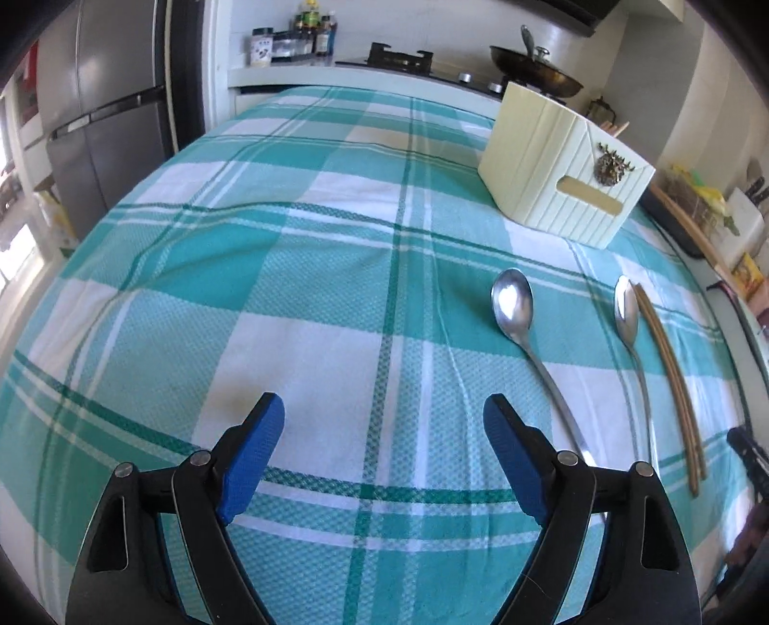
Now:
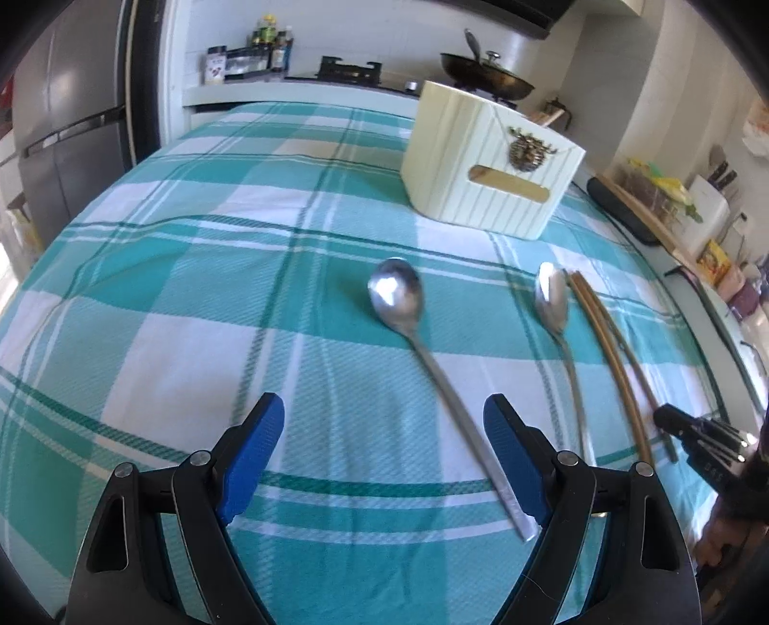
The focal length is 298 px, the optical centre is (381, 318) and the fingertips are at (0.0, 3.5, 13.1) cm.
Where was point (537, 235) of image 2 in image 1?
[605, 245]
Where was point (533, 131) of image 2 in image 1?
[616, 149]
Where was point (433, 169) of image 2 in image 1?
[524, 175]
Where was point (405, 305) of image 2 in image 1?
[522, 315]
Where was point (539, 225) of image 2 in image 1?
[609, 236]
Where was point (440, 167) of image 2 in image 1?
[532, 175]
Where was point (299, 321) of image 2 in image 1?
[424, 328]
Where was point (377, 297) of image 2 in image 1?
[498, 306]
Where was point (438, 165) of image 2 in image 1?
[530, 173]
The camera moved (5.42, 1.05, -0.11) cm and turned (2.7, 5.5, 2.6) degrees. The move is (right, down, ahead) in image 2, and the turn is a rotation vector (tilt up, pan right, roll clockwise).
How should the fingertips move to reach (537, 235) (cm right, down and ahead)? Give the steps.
Same point in image 1: (605, 245)
Lens distortion: too large to triangulate
Depth by eye ~ 29.1 cm
Right of the camera ~ 17.4 cm
Down from the camera ~ -9.3 cm
From the fingertips = (right, down, depth) - fingertips = (17.4, -9.3, 29.1) - (0.0, 3.5, 13.1) = (17.4, -12.8, 16.0) cm
Between the fingers? no
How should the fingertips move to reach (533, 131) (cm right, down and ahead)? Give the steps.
Same point in image 1: (616, 149)
Lens distortion: too large to triangulate
Depth by eye ~ 19.6 cm
Right of the camera ~ 13.2 cm
Down from the camera ~ -16.2 cm
From the fingertips = (right, down, depth) - fingertips = (13.2, -16.2, 19.6) - (0.0, 3.5, 13.1) = (13.2, -19.7, 6.5) cm
Between the fingers? no
